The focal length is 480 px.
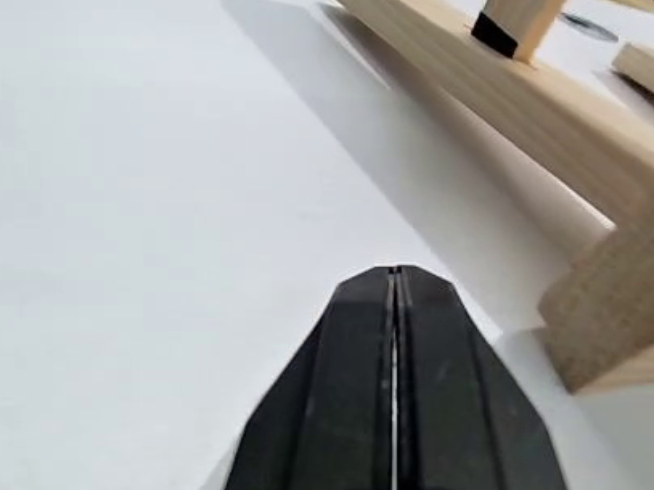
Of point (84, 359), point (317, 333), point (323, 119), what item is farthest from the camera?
point (323, 119)

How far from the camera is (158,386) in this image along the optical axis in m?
0.095

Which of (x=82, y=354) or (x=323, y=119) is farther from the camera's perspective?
(x=323, y=119)

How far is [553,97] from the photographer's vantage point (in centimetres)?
13.6

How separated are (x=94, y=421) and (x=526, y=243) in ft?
0.370

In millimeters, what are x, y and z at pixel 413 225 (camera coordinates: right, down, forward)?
(25, -6, 139)

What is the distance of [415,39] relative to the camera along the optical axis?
183 millimetres

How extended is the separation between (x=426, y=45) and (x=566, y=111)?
0.217ft

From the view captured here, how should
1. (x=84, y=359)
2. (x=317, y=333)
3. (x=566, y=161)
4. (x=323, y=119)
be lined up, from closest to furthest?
(x=317, y=333) → (x=84, y=359) → (x=566, y=161) → (x=323, y=119)

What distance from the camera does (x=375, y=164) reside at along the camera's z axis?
0.527 feet

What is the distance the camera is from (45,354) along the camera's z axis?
0.096m

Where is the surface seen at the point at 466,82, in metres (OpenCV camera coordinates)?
(0.048, -0.056, 0.165)

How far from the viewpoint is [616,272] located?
0.092 metres

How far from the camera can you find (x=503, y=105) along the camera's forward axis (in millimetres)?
152

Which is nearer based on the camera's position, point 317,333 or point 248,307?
point 317,333

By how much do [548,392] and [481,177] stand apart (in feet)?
0.279

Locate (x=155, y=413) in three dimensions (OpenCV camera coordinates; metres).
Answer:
(-0.030, 0.030, 0.092)

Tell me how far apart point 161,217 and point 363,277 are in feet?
0.206

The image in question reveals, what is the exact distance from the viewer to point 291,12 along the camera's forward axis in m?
0.237

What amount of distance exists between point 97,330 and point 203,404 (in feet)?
0.084

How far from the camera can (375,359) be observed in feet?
0.216

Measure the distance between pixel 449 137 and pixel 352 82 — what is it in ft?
0.150

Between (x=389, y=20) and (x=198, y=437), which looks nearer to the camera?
(x=198, y=437)
